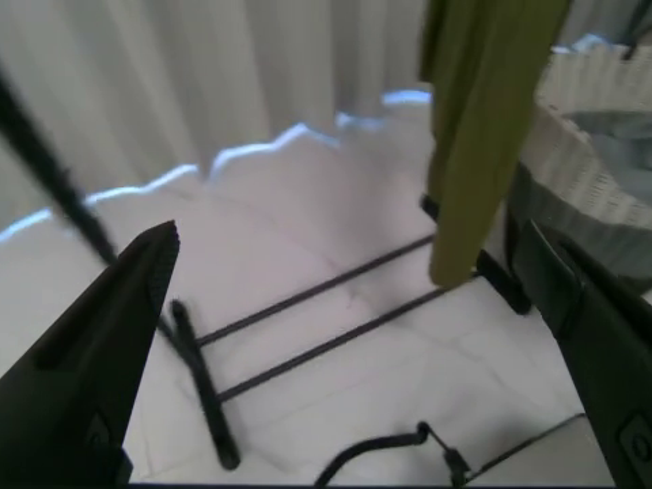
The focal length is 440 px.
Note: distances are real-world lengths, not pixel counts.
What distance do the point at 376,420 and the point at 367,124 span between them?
0.958 metres

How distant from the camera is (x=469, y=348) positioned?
989 millimetres

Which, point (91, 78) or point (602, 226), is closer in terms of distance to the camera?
point (602, 226)

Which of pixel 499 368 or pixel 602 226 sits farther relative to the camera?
pixel 499 368

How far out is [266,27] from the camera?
1.147 metres

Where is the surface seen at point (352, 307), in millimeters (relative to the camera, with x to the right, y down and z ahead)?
(64, 153, 1065)

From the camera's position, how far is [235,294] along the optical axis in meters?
1.105

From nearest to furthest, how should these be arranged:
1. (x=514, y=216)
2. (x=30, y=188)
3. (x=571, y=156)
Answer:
(x=571, y=156) < (x=514, y=216) < (x=30, y=188)

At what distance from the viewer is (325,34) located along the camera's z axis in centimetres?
115.5

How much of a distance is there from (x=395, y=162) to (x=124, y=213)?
838mm

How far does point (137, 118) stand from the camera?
1194 millimetres

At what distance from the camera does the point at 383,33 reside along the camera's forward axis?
1.237 m

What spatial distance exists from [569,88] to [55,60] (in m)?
1.146

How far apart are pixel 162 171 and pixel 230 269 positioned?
1.432 feet

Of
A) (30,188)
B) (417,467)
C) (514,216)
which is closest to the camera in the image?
(417,467)

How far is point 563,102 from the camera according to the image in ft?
3.121

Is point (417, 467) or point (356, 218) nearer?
point (417, 467)

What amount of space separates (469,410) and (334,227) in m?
0.569

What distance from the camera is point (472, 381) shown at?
94.4 cm

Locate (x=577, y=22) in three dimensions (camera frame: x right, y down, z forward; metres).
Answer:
(0.894, -0.789, 1.577)

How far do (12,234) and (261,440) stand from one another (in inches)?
38.48

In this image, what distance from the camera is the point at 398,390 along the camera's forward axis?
0.938 m

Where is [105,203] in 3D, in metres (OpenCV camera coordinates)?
(-0.673, -0.126, 1.318)
